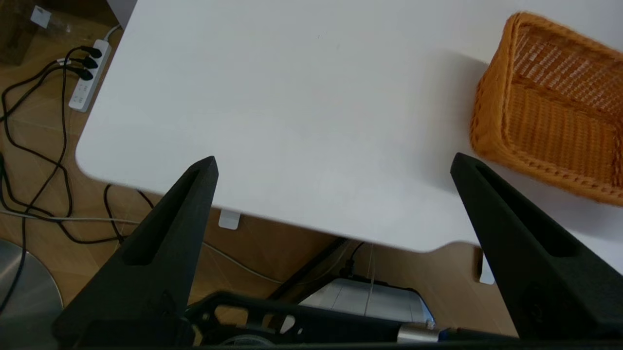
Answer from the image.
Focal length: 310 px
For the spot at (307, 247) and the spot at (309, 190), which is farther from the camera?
the spot at (307, 247)

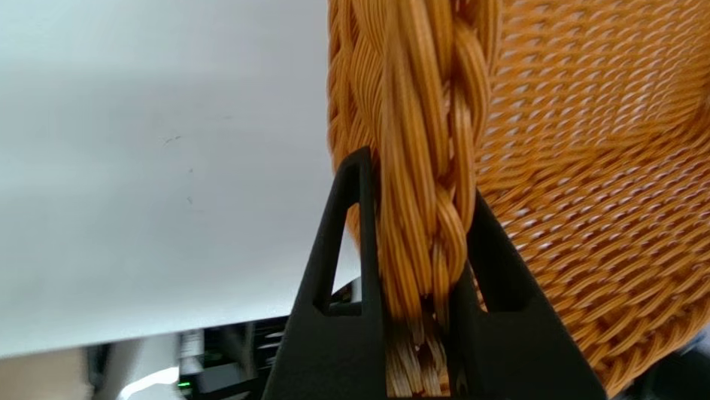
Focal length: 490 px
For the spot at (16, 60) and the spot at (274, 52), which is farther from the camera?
the spot at (274, 52)

